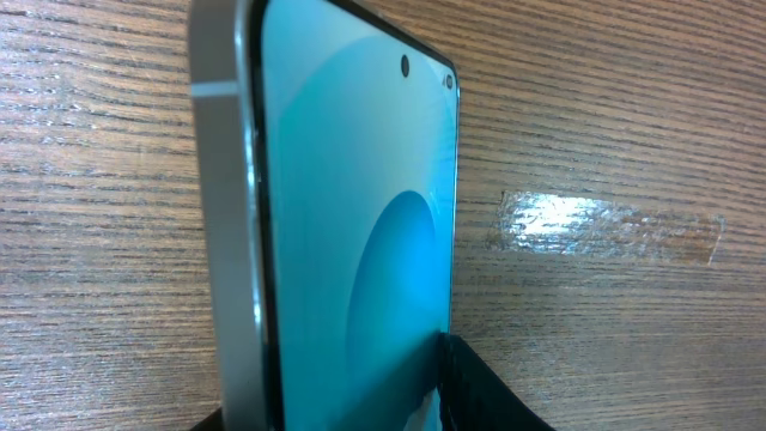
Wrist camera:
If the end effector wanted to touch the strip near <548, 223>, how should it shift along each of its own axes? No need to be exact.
2 in right, 1 in up and 1 in forward.
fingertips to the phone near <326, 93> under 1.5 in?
Nope.
